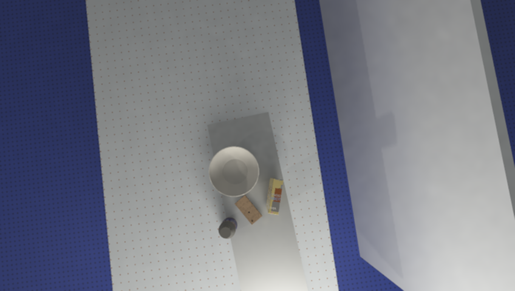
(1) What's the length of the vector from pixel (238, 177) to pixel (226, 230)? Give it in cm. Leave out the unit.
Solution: 19.7
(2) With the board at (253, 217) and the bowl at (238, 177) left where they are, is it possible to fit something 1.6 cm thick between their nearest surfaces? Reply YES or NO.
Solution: YES
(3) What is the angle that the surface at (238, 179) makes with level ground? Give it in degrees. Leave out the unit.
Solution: 1
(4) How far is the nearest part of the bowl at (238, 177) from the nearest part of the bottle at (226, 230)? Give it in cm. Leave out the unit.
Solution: 6.8
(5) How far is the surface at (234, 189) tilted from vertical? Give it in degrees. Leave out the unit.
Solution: 39
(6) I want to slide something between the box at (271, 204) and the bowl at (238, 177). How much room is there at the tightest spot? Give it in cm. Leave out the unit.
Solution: 3.7
